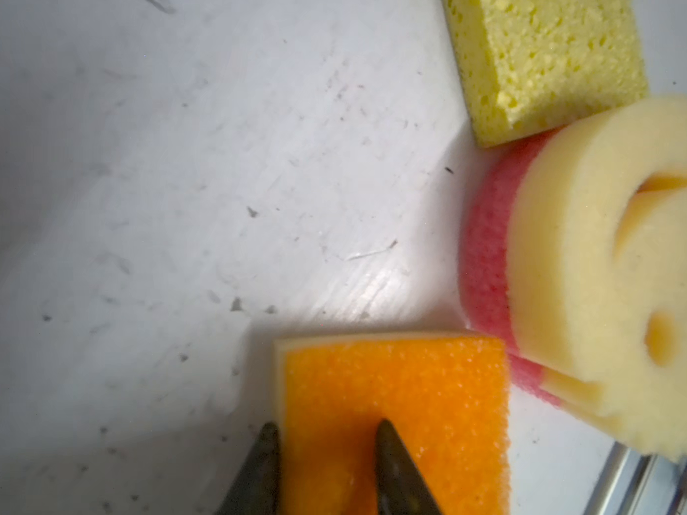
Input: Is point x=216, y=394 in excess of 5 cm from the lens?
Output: yes
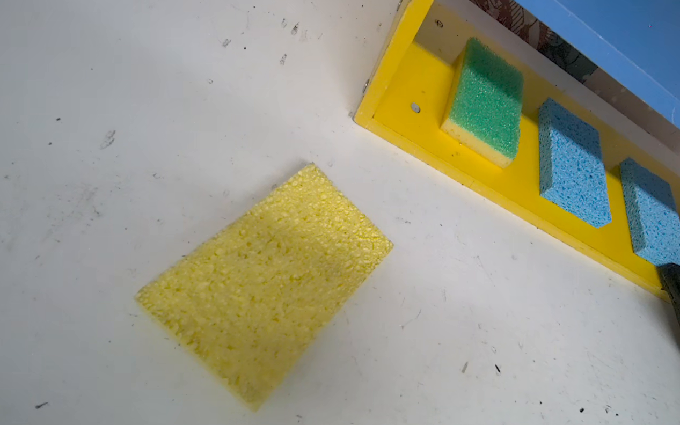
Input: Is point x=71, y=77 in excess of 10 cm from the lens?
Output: yes
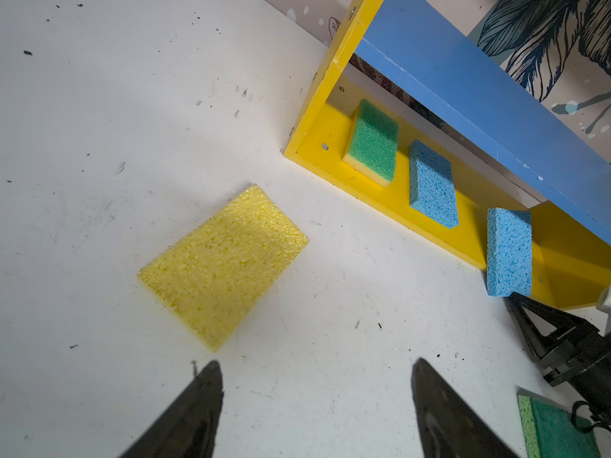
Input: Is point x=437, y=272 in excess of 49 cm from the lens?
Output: no
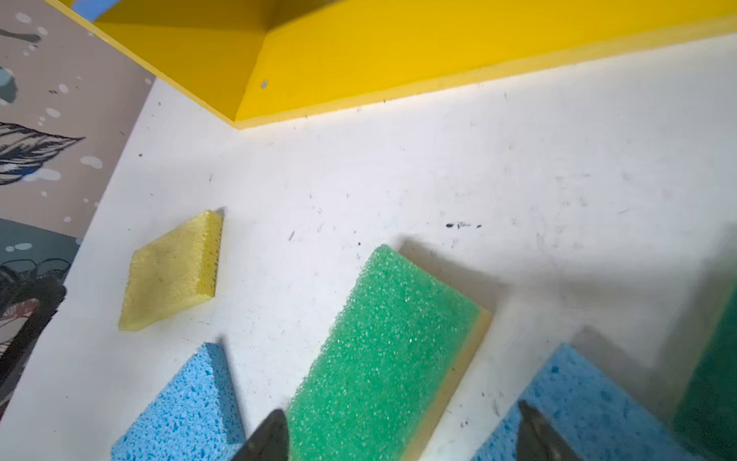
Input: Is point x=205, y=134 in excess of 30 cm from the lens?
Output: yes
